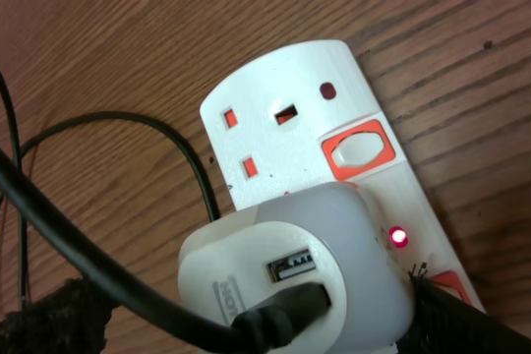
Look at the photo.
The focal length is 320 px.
Question: Determine how far the end effector tips are from the black plug at (276, 320).
Answer: 1.4 in

